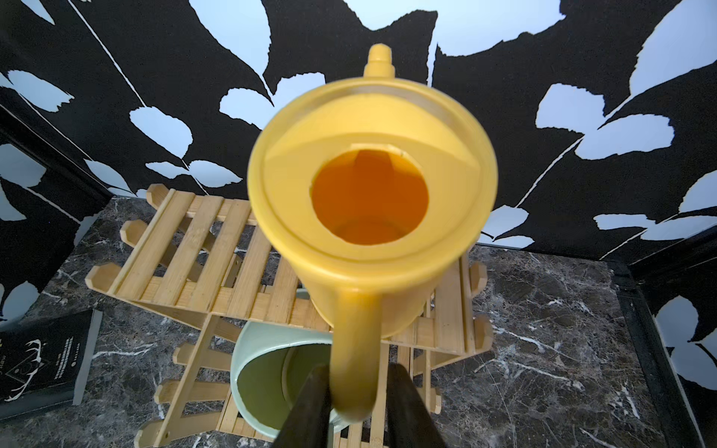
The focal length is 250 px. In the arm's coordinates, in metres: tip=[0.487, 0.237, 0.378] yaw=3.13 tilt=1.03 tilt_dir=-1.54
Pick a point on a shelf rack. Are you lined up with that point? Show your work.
Shelf rack: pixel (194, 264)
Going straight down, the gripper lands at: (356, 373)
Error right in the image ~ -0.147 m
Error up in the image ~ 0.084 m
Image right, in the arm's axes = (cos(yaw), sin(yaw)) = (cos(3.13), sin(3.13)) = (-1.000, 0.012)
Image up, in the arm's axes = (-sin(yaw), cos(yaw)) = (-0.012, -1.000)
Move = error right * image right + error up * image up = -0.147 * (-1.000, 0.012) + 0.084 * (-0.012, -1.000) = (0.146, -0.086) m
New position = tip + move = (0.487, 0.237) + (0.146, -0.086) = (0.633, 0.151) m
Distance to move = sqrt(0.146**2 + (-0.086)**2) = 0.169 m
Lined up (within 0.02 m)? 0.169 >= 0.02, so no
